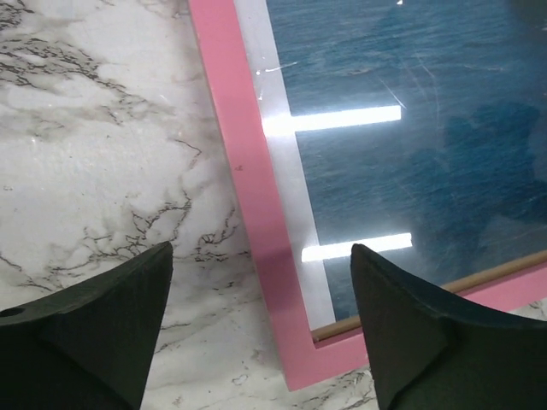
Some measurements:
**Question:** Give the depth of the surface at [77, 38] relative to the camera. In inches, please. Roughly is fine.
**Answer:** I'd say 6 inches.

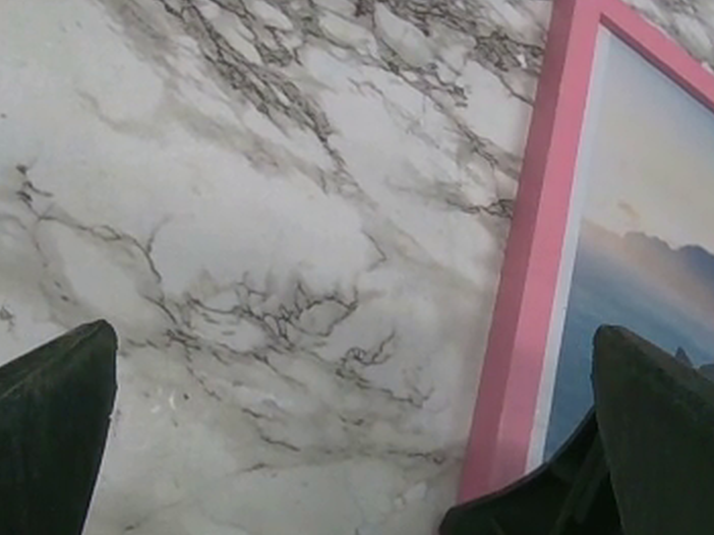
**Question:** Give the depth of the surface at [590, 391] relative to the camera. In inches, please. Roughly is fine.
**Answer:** I'd say 16 inches.

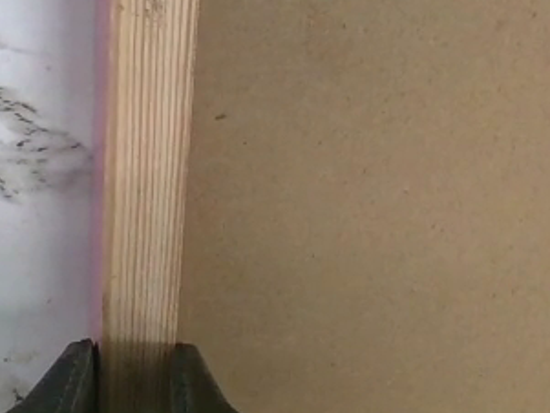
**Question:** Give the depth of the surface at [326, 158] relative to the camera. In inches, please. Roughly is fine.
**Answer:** I'd say 6 inches.

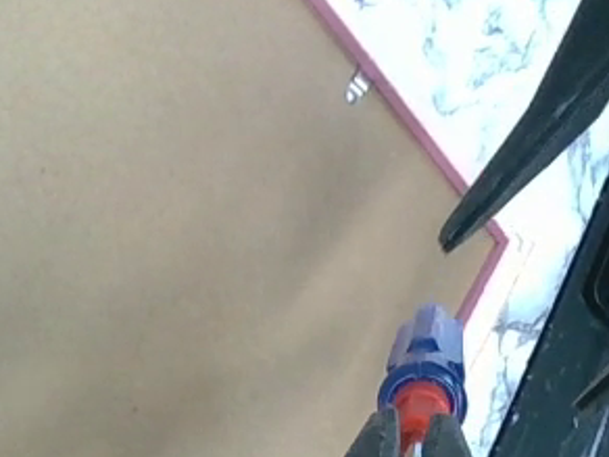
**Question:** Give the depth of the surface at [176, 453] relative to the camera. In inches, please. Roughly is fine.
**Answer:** I'd say 11 inches.

